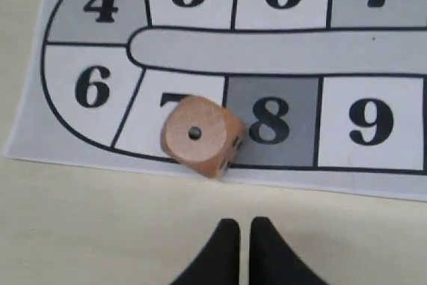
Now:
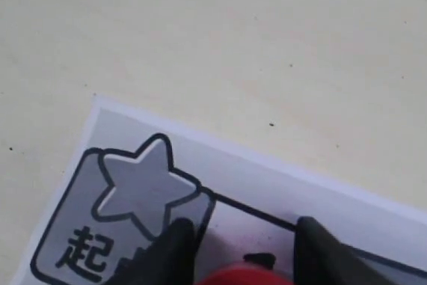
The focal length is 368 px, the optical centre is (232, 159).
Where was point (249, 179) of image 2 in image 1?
out of view
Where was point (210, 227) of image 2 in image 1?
out of view
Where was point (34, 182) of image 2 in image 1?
out of view
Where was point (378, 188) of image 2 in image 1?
out of view
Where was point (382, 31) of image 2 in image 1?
out of view
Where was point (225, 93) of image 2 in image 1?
out of view
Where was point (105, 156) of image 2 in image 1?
out of view
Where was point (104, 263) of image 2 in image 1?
out of view
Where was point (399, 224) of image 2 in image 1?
out of view
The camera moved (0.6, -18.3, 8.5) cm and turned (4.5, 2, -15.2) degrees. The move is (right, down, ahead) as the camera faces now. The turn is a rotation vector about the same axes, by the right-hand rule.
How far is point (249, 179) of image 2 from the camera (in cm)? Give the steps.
Same point in image 1: out of view, so can't triangulate
Estimated depth ≈ 13.5 cm
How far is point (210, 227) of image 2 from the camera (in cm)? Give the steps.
Same point in image 1: out of view, so can't triangulate
Estimated depth ≈ 13.1 cm
